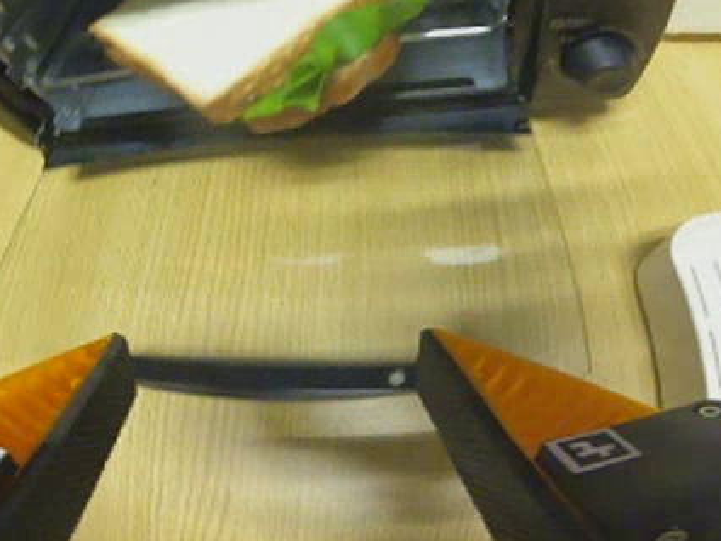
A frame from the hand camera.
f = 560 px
the sandwich at (257,29) depth value ... 213 millimeters
camera-to-surface at (85,334) distance ... 270 millimeters
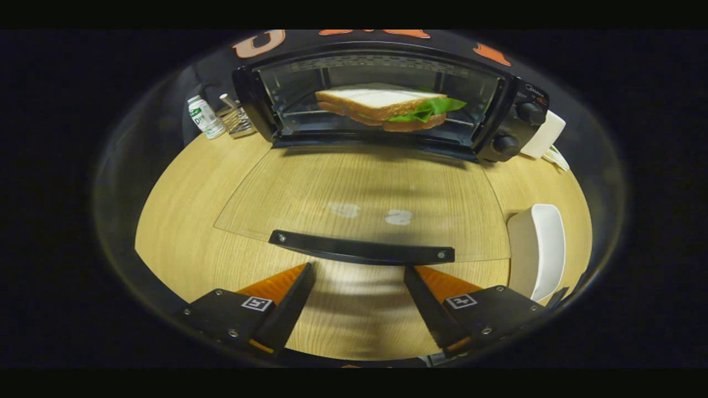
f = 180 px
the surface at (332,239) depth value ... 166 millimeters
camera-to-surface at (246,226) distance ... 196 millimeters
